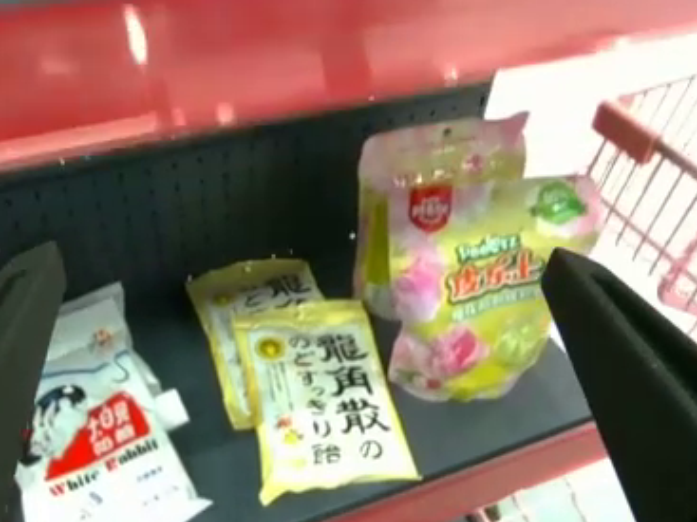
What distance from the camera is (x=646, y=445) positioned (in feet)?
0.34

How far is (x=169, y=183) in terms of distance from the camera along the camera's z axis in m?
0.57

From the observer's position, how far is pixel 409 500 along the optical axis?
0.52 metres

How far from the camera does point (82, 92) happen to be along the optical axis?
16.8cm

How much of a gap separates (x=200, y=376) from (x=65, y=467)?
0.495 ft

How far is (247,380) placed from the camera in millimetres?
546

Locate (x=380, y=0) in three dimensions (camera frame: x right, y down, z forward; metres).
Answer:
(0.009, -0.079, 0.198)

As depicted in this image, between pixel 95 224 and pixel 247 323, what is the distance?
171mm

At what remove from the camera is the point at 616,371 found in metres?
0.11

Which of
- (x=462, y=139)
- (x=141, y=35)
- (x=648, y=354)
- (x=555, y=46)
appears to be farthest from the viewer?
(x=462, y=139)

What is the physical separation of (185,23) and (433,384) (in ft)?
1.48

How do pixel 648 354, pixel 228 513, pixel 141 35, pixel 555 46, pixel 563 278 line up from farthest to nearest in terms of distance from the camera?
pixel 228 513, pixel 555 46, pixel 141 35, pixel 563 278, pixel 648 354

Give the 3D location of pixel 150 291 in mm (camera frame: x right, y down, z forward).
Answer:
(-208, 32, 632)

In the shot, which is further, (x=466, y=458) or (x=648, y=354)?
(x=466, y=458)

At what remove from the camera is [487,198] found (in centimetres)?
51.0

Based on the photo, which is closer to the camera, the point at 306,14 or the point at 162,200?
the point at 306,14

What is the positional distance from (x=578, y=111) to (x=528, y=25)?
43.8cm

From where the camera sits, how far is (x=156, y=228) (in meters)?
0.59

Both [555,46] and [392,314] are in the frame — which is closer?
[555,46]

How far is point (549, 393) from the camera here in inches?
23.80

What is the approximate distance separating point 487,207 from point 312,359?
20.1 cm

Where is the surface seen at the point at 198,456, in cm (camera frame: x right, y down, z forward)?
(-12.8, 16.6, 50.9)

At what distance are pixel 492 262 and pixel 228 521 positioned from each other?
0.29m
